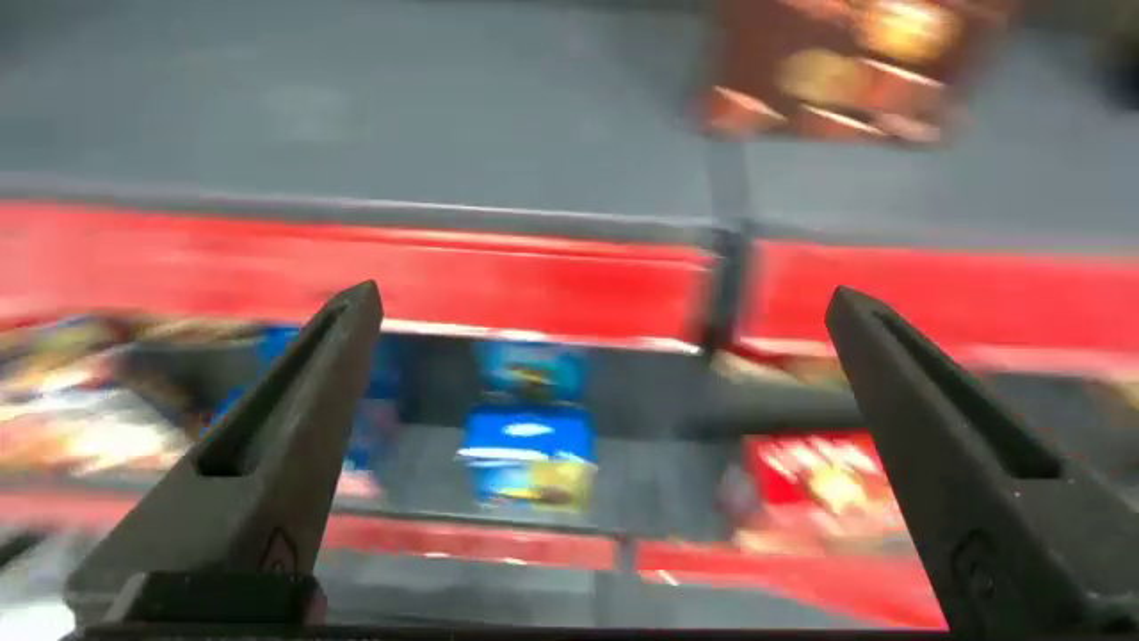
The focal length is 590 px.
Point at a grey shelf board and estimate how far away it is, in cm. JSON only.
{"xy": [1025, 186], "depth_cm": 20.9}
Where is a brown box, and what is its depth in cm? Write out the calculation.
Position in the image: (840, 70)
Endpoints: (718, 71), (974, 71)
Apparent size = 974 - 718 = 256 px
Real size ≈ 8.5 cm
Distance from the camera = focal length · real size / apparent size = 590 · 8.5 / 256 = 19.6 cm
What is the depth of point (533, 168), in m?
0.216
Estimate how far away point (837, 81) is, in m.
0.202
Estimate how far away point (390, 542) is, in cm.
55.4
